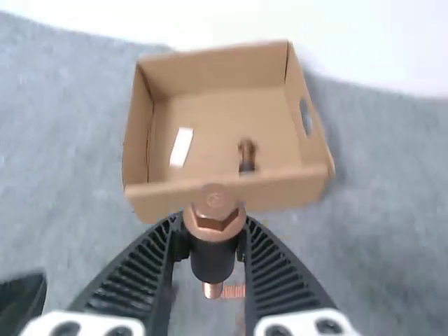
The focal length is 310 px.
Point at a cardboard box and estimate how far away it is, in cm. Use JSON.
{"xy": [231, 94], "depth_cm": 43.0}
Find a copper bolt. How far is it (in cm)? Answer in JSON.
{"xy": [215, 290], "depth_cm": 14.1}
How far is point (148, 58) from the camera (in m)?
0.38
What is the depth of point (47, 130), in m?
0.42
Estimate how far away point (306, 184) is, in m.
0.29
